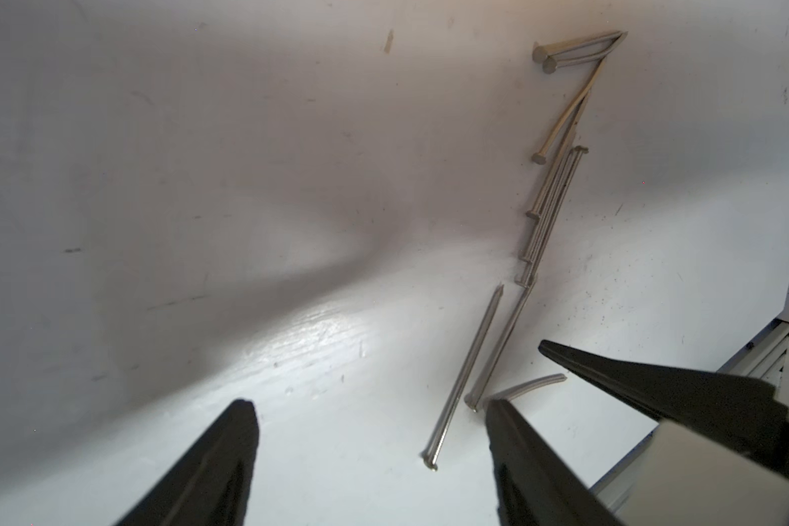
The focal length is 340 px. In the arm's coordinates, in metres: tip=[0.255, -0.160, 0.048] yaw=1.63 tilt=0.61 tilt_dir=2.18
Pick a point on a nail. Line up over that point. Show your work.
Nail: pixel (431, 452)
Where the gripper would land: (324, 352)
Gap right in the picture: about 0.052 m
Gap up in the picture: about -0.063 m
Picture right, in the arm's axes = (cos(yaw), sin(yaw)) = (cos(1.63), sin(1.63)) = (-0.059, 0.998)
Picture up, in the arm's axes = (-sin(yaw), cos(yaw)) = (-0.998, -0.059)
Move = gap right * picture right + gap up * picture up = 0.052 * (-0.059, 0.998) + (-0.063) * (-0.998, -0.059) = (0.060, 0.056) m
Target = tip + move = (0.255, -0.160) + (0.060, 0.056) = (0.315, -0.104) m
Length of the move = sqrt(0.060^2 + 0.056^2) = 0.082 m
Already lined up (within 0.02 m)? 0.082 >= 0.02, so no
